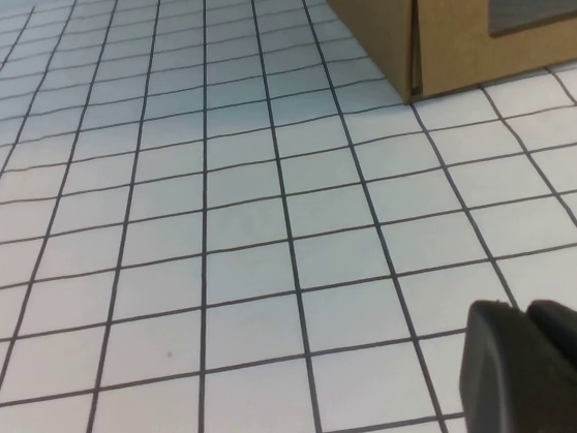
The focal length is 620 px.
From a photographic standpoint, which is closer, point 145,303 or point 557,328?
point 557,328

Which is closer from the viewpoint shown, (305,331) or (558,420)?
(558,420)

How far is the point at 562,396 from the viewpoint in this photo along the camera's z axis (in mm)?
82

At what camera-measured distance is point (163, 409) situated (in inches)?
10.02

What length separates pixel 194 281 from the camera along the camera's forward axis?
12.08 inches

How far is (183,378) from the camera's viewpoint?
0.265m

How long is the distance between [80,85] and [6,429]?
0.296m

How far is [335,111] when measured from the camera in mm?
404

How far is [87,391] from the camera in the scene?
266 millimetres

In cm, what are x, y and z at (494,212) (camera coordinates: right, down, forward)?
(10.2, -0.2, 31.6)

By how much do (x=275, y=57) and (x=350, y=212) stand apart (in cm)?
18.6

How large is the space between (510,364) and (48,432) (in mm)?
218

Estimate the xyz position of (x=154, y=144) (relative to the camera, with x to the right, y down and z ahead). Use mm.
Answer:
(-87, -47, 404)

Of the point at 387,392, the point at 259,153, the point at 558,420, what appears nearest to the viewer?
the point at 558,420

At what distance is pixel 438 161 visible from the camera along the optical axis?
1.153ft

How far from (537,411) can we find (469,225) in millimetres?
242

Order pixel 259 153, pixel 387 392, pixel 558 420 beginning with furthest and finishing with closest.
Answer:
pixel 259 153 > pixel 387 392 > pixel 558 420

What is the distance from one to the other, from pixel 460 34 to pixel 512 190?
0.332 feet

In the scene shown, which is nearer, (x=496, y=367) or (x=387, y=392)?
(x=496, y=367)

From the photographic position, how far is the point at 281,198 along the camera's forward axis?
1.135 ft

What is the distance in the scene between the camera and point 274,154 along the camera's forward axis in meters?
0.378

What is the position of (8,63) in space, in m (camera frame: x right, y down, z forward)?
(-0.236, -0.129, 0.526)

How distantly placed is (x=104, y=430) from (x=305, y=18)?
14.57 inches
